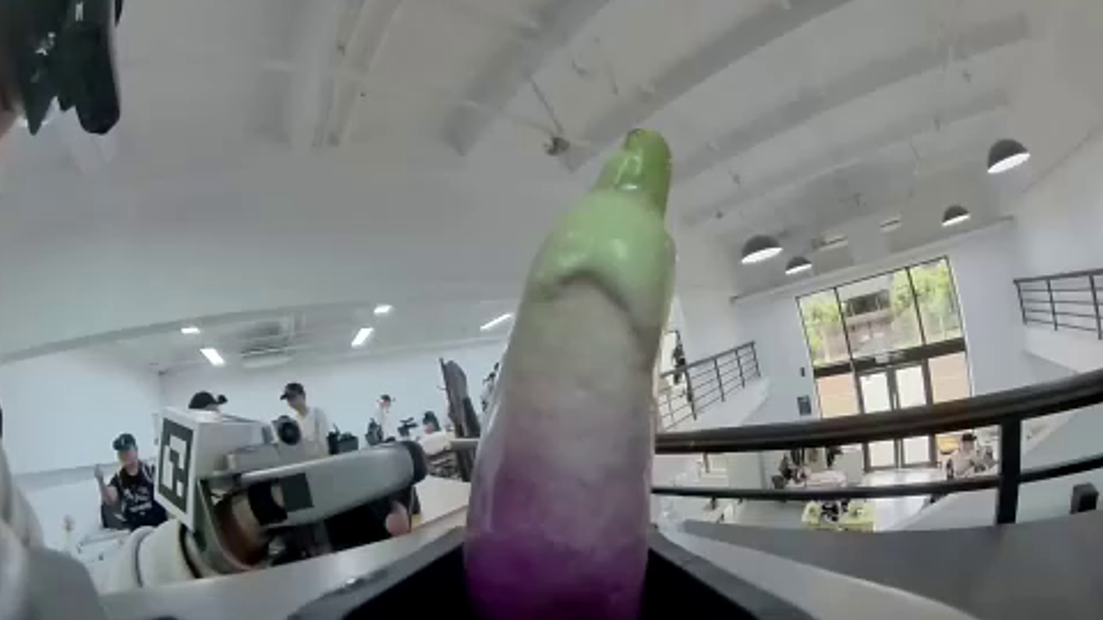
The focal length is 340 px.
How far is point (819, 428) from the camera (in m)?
0.814
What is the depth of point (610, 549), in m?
0.067
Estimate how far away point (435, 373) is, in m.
5.959
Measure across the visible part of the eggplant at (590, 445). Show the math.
Physical size ~ 3.5 cm
Edges: (486, 436), (651, 451)
Apparent size = sqrt((651 - 486)**2 + (451 - 436)**2) = 166 px
